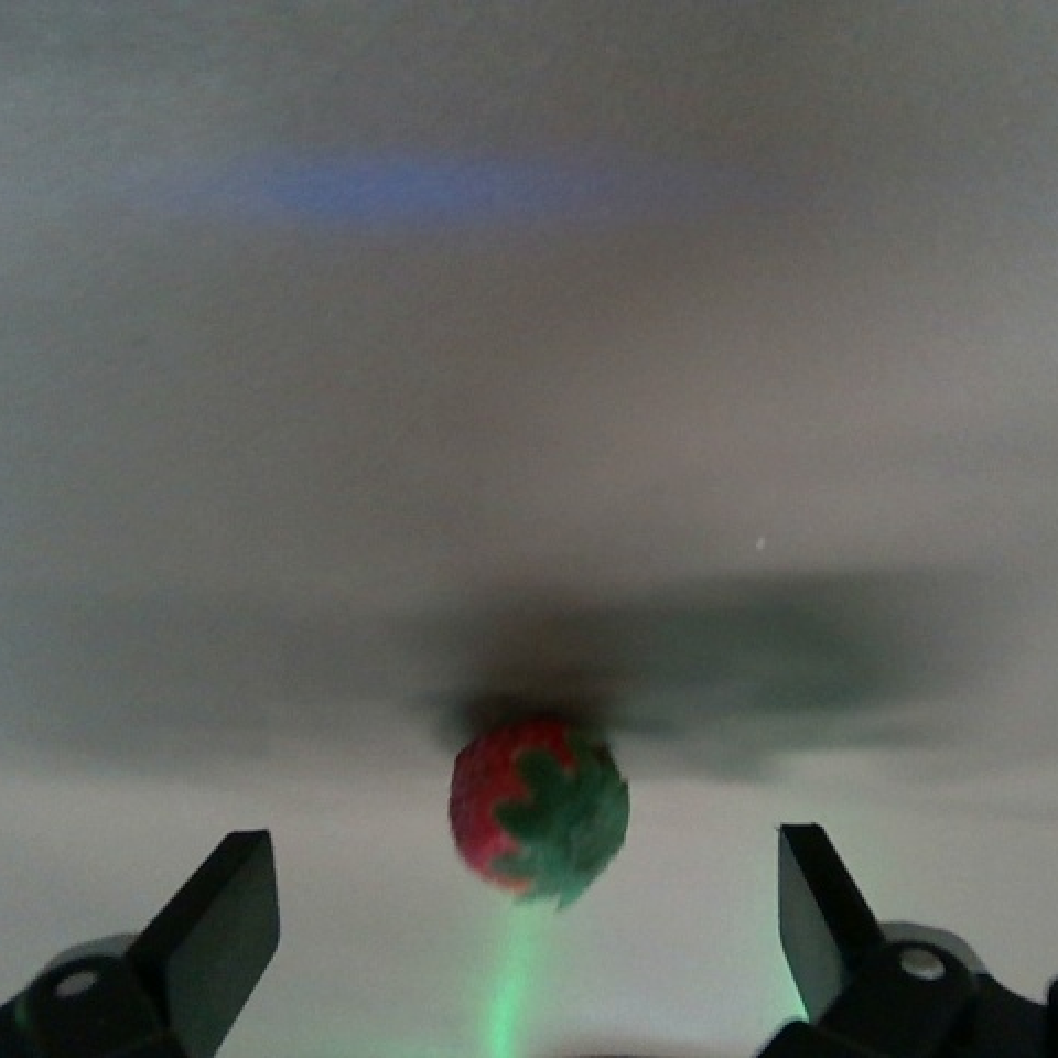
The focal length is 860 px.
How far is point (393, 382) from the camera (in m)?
0.111
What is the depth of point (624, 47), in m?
0.080
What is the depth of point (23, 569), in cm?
14.8
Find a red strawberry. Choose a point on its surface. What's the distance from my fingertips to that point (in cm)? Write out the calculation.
Where the fingertips would meet: pixel (529, 843), depth ≈ 16.4 cm
Red strawberry: pixel (538, 810), depth ≈ 15.2 cm
Ahead = object depth - fingertip depth = 15.2 - 16.4 = -1.2 cm
Right of the fingertips ≈ 0.3 cm
Down from the fingertips ≈ -1.0 cm
Distance = √(ahead² + right² + down²) = √((-1.2)² + 0.3² + (-1.0)²) = 1.6 cm
